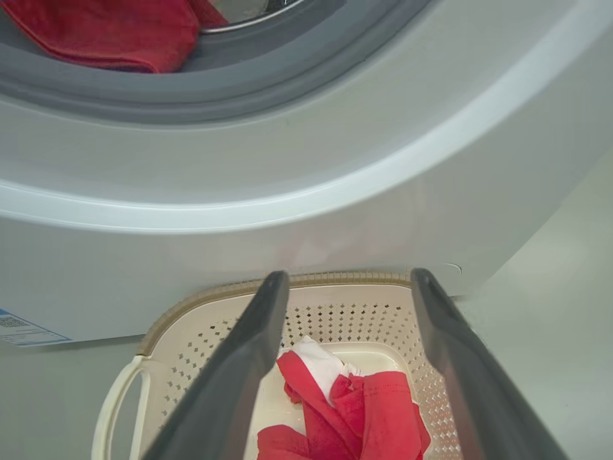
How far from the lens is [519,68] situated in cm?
14.6

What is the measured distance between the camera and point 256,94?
0.17 metres

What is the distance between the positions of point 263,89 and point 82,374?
29.6 centimetres

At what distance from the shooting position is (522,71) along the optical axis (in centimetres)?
14.7

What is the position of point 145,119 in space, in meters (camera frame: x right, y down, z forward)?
(-0.085, -0.059, 0.179)

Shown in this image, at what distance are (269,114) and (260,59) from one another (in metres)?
0.03

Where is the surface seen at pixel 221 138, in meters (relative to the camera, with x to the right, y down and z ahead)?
(-0.048, -0.052, 0.189)

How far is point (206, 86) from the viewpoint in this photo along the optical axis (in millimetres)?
171

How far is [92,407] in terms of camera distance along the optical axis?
0.28m

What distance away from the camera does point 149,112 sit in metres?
0.18

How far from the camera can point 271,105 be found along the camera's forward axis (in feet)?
0.57

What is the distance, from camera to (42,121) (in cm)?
17.7

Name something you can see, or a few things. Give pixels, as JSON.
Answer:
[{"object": "basket", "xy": [345, 312]}, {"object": "garment", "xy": [370, 408]}]
